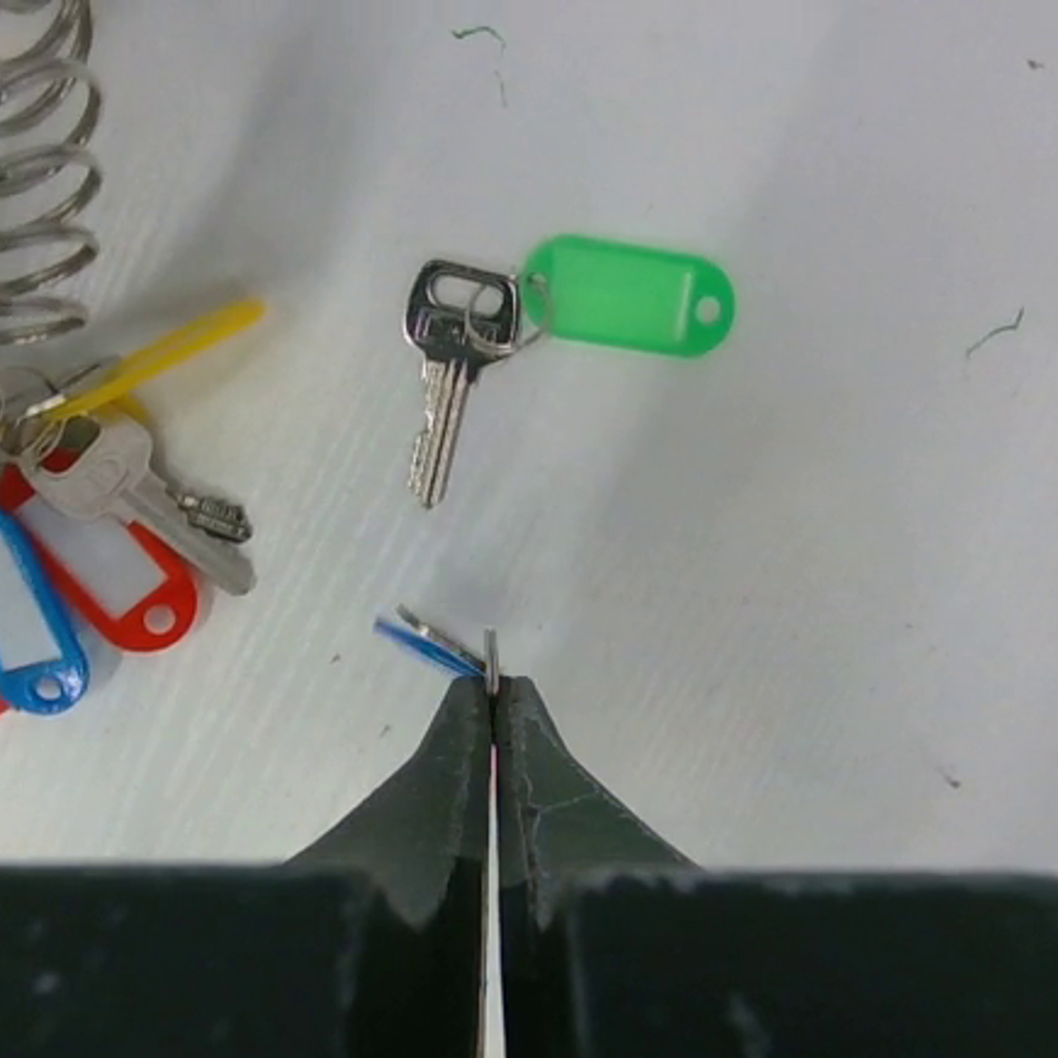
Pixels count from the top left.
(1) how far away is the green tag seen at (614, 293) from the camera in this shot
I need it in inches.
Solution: Roughly 8.1 inches.
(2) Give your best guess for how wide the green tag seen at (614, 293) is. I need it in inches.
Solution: Roughly 0.9 inches.
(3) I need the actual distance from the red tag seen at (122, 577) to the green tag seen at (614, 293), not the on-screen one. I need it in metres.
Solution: Roughly 0.122 metres.
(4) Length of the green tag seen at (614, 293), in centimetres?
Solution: Roughly 4.8 centimetres.
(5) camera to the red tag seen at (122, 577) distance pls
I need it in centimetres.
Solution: Roughly 20.1 centimetres.
